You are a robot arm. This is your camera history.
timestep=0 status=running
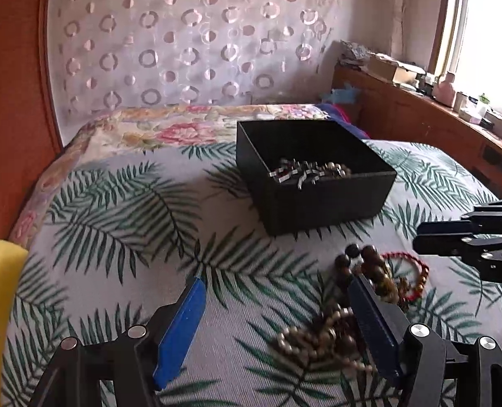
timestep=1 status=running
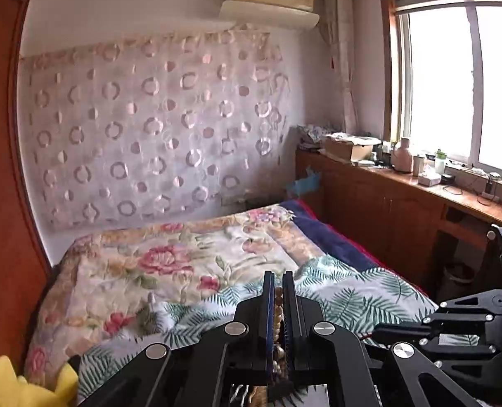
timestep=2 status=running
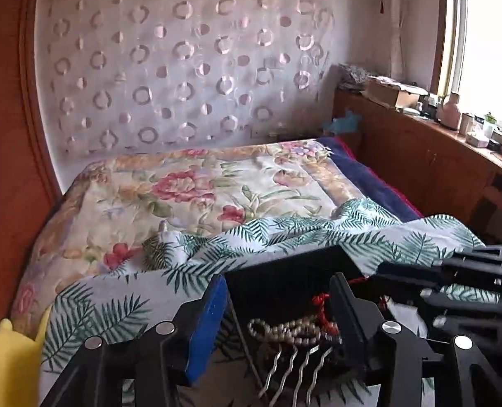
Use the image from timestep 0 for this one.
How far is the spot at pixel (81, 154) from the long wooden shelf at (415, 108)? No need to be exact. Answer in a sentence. I get 1.8 metres.
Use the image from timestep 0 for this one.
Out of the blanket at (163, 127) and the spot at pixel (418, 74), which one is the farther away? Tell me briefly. Farther: the spot at pixel (418, 74)
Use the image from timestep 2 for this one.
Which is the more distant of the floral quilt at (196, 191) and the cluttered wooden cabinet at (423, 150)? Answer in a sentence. The cluttered wooden cabinet is more distant.
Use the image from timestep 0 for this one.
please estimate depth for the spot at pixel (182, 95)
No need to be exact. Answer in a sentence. That's 1.9 metres.
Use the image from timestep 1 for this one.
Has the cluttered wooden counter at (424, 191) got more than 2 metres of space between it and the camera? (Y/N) N
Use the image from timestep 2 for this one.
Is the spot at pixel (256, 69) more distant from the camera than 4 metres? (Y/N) N
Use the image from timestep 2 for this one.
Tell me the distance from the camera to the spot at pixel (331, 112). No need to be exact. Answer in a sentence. It's roughly 2.1 metres from the lens.
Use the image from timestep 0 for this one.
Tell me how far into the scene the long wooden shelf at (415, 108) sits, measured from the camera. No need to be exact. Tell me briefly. Estimated at 1.3 metres.
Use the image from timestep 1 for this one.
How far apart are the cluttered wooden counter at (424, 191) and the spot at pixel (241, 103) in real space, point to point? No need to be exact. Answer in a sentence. I'd say 1.6 metres.
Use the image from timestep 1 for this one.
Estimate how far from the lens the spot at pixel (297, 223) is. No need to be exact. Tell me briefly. Looks like 1.4 metres.
